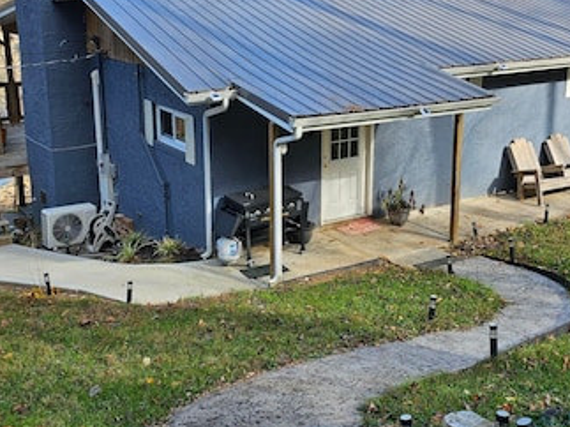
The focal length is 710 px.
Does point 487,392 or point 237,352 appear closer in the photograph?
point 487,392

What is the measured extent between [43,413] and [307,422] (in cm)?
195

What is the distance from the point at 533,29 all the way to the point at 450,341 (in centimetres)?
781

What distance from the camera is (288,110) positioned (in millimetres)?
7867

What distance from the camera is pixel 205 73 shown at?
8.68 meters

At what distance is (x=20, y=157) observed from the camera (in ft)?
44.4

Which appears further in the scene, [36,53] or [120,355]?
[36,53]

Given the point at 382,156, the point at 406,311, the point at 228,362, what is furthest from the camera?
the point at 382,156

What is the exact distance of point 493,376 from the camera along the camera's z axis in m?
5.88

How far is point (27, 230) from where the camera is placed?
43.5 ft

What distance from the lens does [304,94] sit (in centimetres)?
843

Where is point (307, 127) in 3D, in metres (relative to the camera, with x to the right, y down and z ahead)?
(0.26, -0.97, 7.87)

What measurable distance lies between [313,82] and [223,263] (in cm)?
266

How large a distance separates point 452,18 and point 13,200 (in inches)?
548

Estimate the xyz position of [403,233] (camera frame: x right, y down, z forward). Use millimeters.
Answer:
(1759, 292, 10454)

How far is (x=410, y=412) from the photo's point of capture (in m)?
5.20

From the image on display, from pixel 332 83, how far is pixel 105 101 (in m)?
4.75

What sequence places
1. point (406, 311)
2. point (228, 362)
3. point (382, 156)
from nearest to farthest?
point (228, 362)
point (406, 311)
point (382, 156)

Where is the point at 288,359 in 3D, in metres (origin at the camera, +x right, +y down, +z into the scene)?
(0.04, 1.32, 6.60)

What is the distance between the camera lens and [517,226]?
414 inches

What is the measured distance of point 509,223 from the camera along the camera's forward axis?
1074 cm

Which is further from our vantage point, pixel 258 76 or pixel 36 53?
pixel 36 53

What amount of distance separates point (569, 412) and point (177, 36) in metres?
7.11
